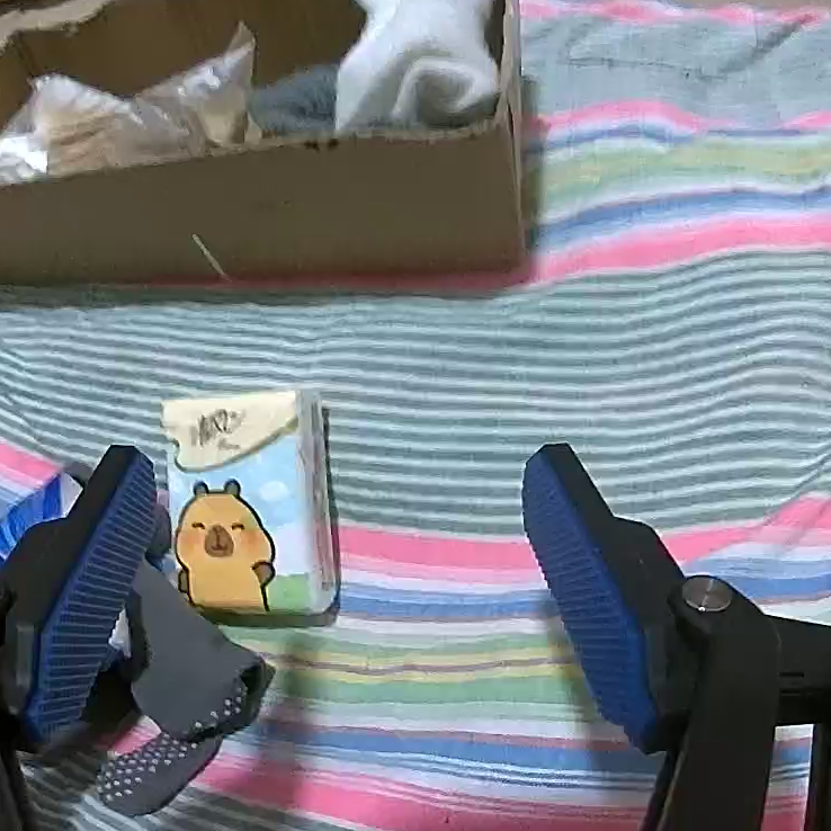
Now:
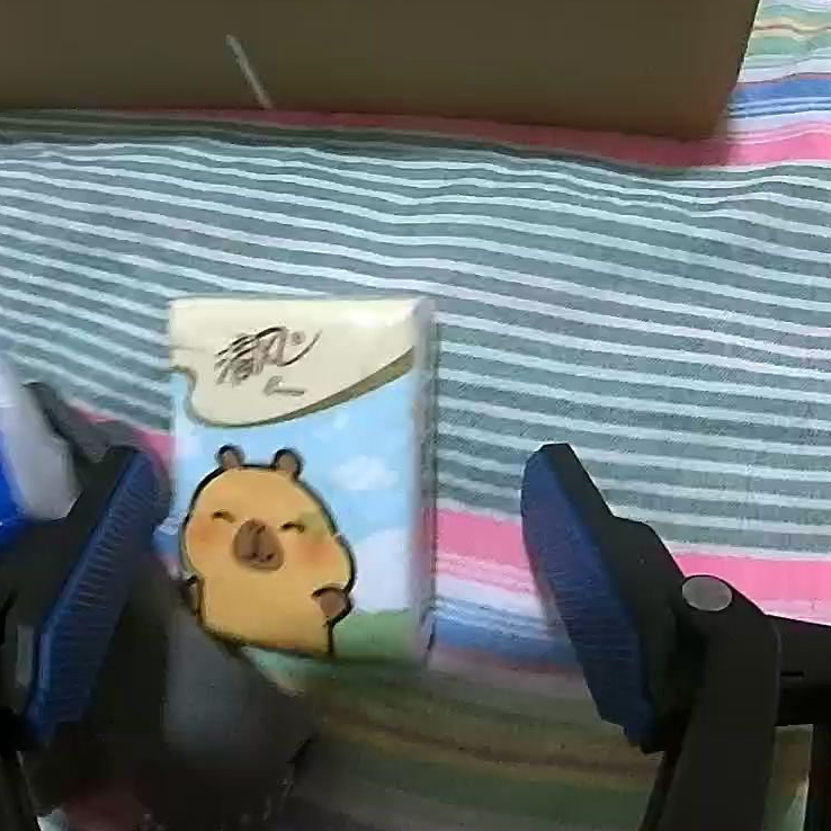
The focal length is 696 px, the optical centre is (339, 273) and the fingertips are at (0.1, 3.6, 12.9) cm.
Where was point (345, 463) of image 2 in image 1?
[263, 485]
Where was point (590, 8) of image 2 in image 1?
[403, 202]
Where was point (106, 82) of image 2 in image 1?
[117, 266]
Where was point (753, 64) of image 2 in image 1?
[552, 209]
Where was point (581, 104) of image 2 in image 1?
[419, 258]
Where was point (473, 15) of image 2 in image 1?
[336, 214]
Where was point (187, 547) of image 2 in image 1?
[178, 549]
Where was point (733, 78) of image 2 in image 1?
[531, 224]
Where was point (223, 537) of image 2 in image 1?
[199, 539]
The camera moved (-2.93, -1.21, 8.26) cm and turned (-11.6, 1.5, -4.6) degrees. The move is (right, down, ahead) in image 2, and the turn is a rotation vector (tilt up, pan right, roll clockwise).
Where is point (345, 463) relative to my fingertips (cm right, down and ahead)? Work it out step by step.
In image 1: (263, 485)
Lens distortion: small
Without the rotation = (263, 485) rotated by (11.6, -1.5, 4.6) degrees = (237, 331)
Shift in y = 331 - 463 = -132 px
Pixels from centre = 331 - 273 = 58 px
Depth = (focal length × move down - pixels from centre × move ahead) / shift = (696 × (-1.21) - 58 × 8.26) / (-132) = (-842.16 - 479.08) / (-132) = -1321.24 / (-132) = 10.0 cm
Right of the camera = (x - centre x) × depth / focal length = (345 - 339) × 10.0 / 696 = 0.1 cm
Down from the camera = (y - centre y) × depth / focal length = (463 - 273) × 10.0 / 696 = 2.7 cm
From the fingertips = (right, down, depth) - fingertips = (0.1, 2.7, 10.0) - (0.1, 3.6, 12.9) = (0.0, -0.9, -2.9) cm
Between the fingers? maybe
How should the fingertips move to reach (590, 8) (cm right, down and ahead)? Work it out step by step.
In image 1: (403, 202)
Lens distortion: too large to triangulate
Depth ≈ 11.7 cm
Right of the camera ≈ 4.7 cm
Down from the camera ≈ -4.9 cm
From the fingertips = (right, down, depth) - fingertips = (4.7, -4.9, 11.7) - (0.1, 3.6, 12.9) = (4.6, -8.5, -1.2) cm
Between the fingers? no
